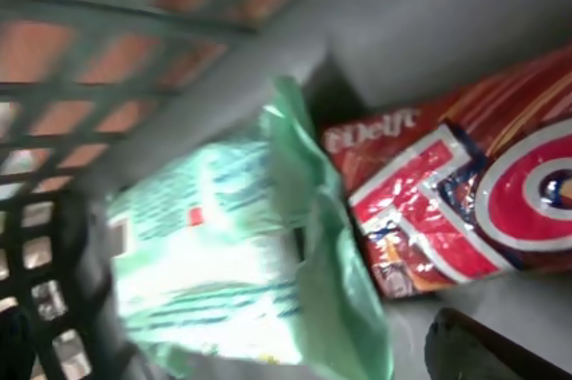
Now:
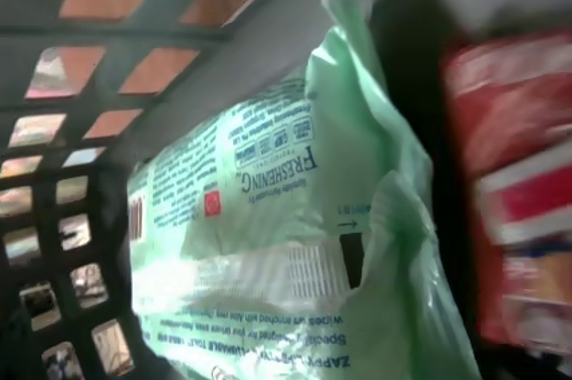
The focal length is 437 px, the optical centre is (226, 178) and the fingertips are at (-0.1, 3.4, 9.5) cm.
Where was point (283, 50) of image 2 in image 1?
[230, 103]
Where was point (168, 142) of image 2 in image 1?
[143, 173]
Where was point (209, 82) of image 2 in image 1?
[164, 124]
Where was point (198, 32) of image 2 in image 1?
[162, 90]
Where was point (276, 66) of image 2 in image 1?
[225, 114]
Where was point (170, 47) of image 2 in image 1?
[140, 100]
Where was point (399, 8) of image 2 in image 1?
[324, 80]
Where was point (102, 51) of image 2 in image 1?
[93, 104]
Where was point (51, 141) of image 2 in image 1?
[37, 169]
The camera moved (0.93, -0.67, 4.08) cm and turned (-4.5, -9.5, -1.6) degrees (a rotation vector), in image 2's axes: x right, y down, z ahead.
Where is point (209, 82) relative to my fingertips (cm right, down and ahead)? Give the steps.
In image 1: (164, 124)
Lens distortion: small
Corrected for the turn = (164, 124) rotated by (4.5, 9.5, 1.6) degrees = (239, 89)
Parallax in x = 239 − 209 = 30 px
Pixels from centre = 239 − 226 = 13 px
Depth = (focal length × move right − pixels from centre × move ahead) ÷ parallax = (437 × 0.93 − 13 × 4.08) ÷ 30 = (406.41 − 53.04) ÷ 30 = 353.37 ÷ 30 = 11.8 cm
Right of the camera = (x − centre x) × depth ÷ focal length = (209 − 226) × 11.8 ÷ 437 = -0.5 cm
Down from the camera = (y − centre y) × depth ÷ focal length = (82 − 178) × 11.8 ÷ 437 = -2.6 cm
From the fingertips = (right, down, depth) − fingertips = (-0.5, -2.6, 11.8) − (-0.1, 3.4, 9.5) = (-0.4, -6.0, 2.3) cm
Would the fingertips close on that exact spot? no
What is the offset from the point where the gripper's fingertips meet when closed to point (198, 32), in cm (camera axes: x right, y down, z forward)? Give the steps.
In image 1: (162, 90)
Lens distortion: small
Corrected for the turn = (162, 90) rotated by (4.5, 9.5, 1.6) degrees = (237, 54)
Parallax in x = 237 − 198 = 39 px
Pixels from centre = 237 − 226 = 11 px
Depth = (focal length × move right − pixels from centre × move ahead) ÷ parallax = (437 × 0.93 − 11 × 4.08) ÷ 39 = (406.41 − 44.88) ÷ 39 = 361.53 ÷ 39 = 9.3 cm
Right of the camera = (x − centre x) × depth ÷ focal length = (198 − 226) × 9.3 ÷ 437 = -0.6 cm
Down from the camera = (y − centre y) × depth ÷ focal length = (32 − 178) × 9.3 ÷ 437 = -3.1 cm
From the fingertips = (right, down, depth) − fingertips = (-0.6, -3.1, 9.3) − (-0.1, 3.4, 9.5) = (-0.5, -6.5, -0.2) cm
Would the fingertips close on that exact spot? no
